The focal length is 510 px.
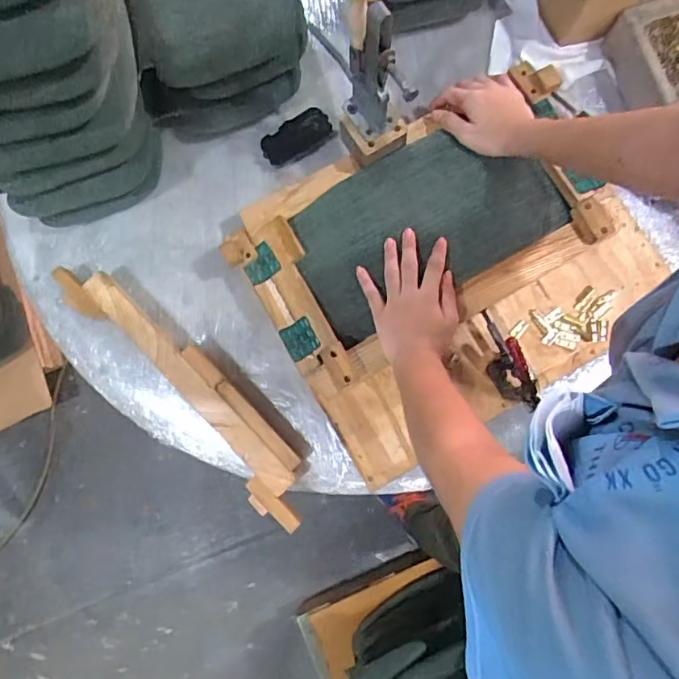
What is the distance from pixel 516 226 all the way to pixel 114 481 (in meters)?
1.330

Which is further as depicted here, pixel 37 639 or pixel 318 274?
pixel 37 639

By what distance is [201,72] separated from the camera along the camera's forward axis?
66.3 cm

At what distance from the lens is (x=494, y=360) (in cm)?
71.7

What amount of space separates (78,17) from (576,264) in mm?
670

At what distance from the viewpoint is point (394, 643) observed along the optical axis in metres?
1.068

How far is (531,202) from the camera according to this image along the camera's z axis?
69.8 cm

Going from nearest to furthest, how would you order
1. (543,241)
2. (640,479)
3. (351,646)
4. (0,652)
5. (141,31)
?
1. (640,479)
2. (141,31)
3. (543,241)
4. (351,646)
5. (0,652)

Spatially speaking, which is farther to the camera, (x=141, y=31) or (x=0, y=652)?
(x=0, y=652)

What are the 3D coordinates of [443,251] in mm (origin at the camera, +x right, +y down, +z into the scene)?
(136, -116, 668)

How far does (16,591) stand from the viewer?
1.440 metres

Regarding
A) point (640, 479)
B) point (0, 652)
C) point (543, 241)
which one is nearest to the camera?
point (640, 479)

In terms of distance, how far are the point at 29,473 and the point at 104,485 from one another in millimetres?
231

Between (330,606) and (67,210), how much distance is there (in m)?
1.094

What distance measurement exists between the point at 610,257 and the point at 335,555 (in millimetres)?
1103

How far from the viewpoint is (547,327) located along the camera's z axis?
0.726 metres

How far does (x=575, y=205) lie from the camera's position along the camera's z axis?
701 mm

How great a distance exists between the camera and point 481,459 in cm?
39.9

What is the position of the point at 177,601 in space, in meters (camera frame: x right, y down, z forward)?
(-0.458, 0.739, 1.433)

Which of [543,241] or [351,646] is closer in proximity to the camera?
[543,241]

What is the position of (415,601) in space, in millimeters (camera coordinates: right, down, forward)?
(179, 616, 1193)

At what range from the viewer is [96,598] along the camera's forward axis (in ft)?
4.717

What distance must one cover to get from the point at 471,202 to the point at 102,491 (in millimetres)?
1339
